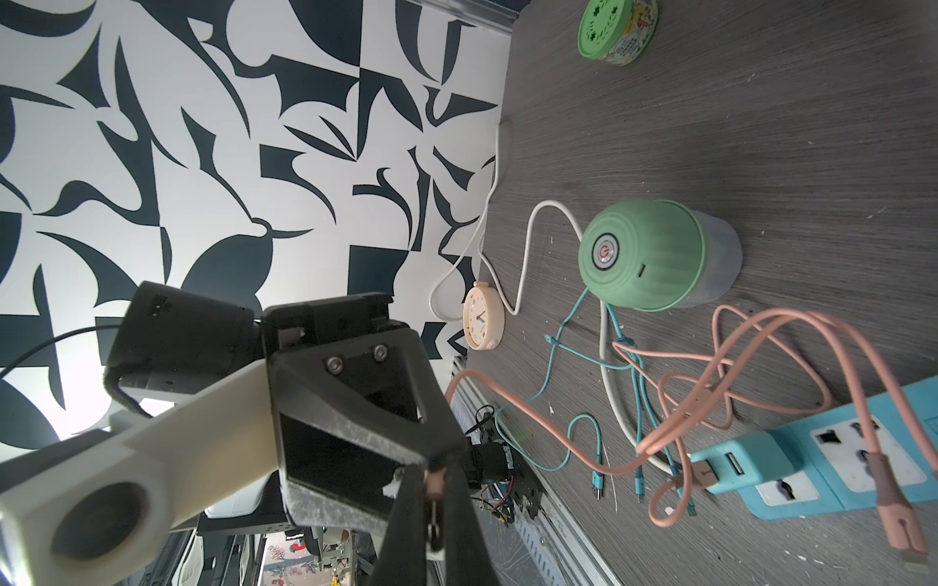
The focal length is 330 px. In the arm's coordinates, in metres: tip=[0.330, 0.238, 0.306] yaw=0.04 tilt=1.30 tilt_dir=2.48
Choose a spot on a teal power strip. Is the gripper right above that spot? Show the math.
Teal power strip: at (822, 444)
Going straight down, the gripper lands at: (927, 430)
Offset right in the image ≈ -0.030 m
Offset up in the image ≈ -0.011 m
Image right, in the arm's axes = (cos(yaw), sin(yaw)) = (cos(0.04), sin(0.04)) = (0.999, 0.040)
Image up, in the arm's axes = (-sin(yaw), cos(yaw)) = (-0.040, 0.999)
Move = offset right × image right + offset up × image up = -0.030 × (0.999, 0.040) + (-0.011) × (-0.040, 0.999) = (-0.030, -0.012) m
Goal = tip + move = (0.330, 0.238) + (-0.030, -0.012) = (0.300, 0.226) m
Length of the move = √((-0.030)² + (-0.012)²) = 0.032 m
Lined up (within 0.02 m)? 0.032 ≥ 0.02, so no
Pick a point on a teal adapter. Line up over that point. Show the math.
Teal adapter: at (747, 460)
Going straight down, the gripper lands at: (927, 430)
Offset right in the image ≈ -0.048 m
Offset up in the image ≈ -0.020 m
Image right, in the arm's axes = (cos(yaw), sin(yaw)) = (cos(0.04), sin(0.04)) = (0.999, 0.040)
Image up, in the arm's axes = (-sin(yaw), cos(yaw)) = (-0.040, 0.999)
Move = offset right × image right + offset up × image up = -0.048 × (0.999, 0.040) + (-0.020) × (-0.040, 0.999) = (-0.047, -0.022) m
Goal = tip + move = (0.330, 0.238) + (-0.047, -0.022) = (0.283, 0.216) m
Length of the move = √((-0.047)² + (-0.022)²) = 0.052 m
Already lined up (within 0.02 m)? 0.052 ≥ 0.02, so no
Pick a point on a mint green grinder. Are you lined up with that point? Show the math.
Mint green grinder: at (659, 253)
Going straight down, the gripper lands at: (927, 430)
Offset right in the image ≈ -0.068 m
Offset up in the image ≈ 0.109 m
Image right, in the arm's axes = (cos(yaw), sin(yaw)) = (cos(0.04), sin(0.04)) = (0.999, 0.040)
Image up, in the arm's axes = (-sin(yaw), cos(yaw)) = (-0.040, 0.999)
Move = offset right × image right + offset up × image up = -0.068 × (0.999, 0.040) + 0.109 × (-0.040, 0.999) = (-0.072, 0.106) m
Goal = tip + move = (0.330, 0.238) + (-0.072, 0.106) = (0.258, 0.344) m
Length of the move = √((-0.072)² + 0.106²) = 0.128 m
Lined up (within 0.02 m)? 0.128 ≥ 0.02, so no
